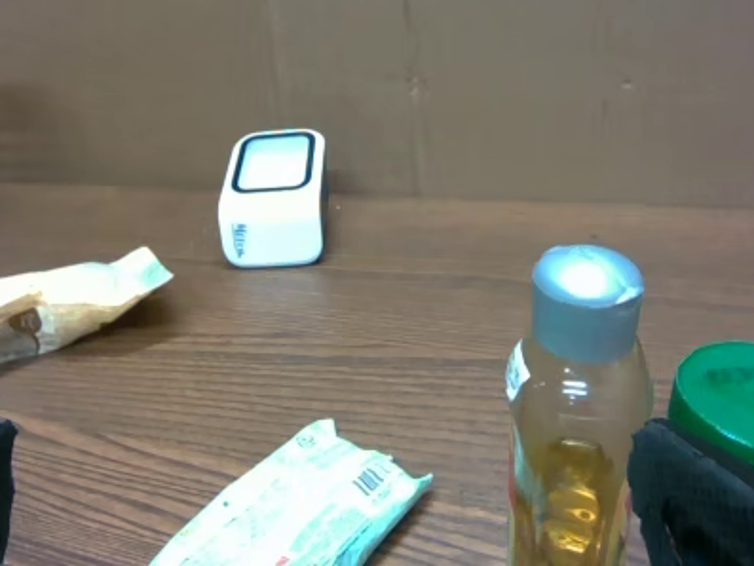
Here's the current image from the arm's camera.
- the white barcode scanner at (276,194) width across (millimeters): 92
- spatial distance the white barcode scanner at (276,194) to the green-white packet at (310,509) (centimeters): 29.7
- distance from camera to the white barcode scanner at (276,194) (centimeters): 53.0
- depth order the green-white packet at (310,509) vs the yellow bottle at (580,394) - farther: green-white packet
